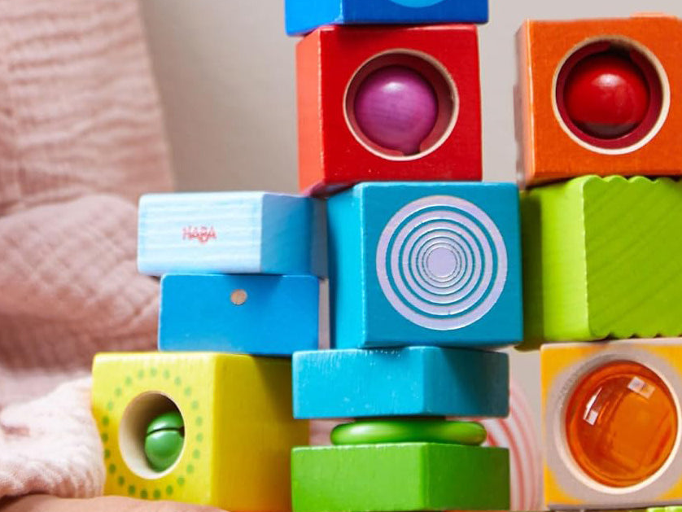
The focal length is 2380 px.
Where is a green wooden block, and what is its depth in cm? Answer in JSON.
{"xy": [400, 478], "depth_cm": 56.9}
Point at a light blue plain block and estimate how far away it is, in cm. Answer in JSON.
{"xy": [400, 383], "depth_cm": 57.2}
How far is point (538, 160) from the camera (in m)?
0.58
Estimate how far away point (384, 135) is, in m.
0.59
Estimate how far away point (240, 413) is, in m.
0.60
